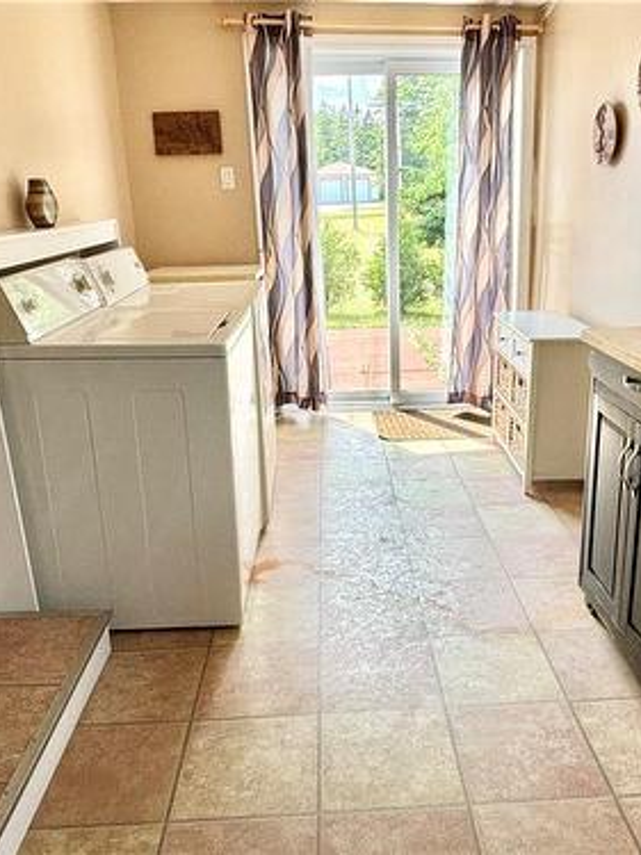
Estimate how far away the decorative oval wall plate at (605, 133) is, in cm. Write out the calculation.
Endpoints: (606, 101), (606, 165)
True size ≈ 27.4 cm
Size in pixels = 165 − 101 = 64 px
Focal length ≈ 690 px
Depth = focal length × true size ÷ size in pixels = 690 × 27.4 ÷ 64 = 295.4 cm
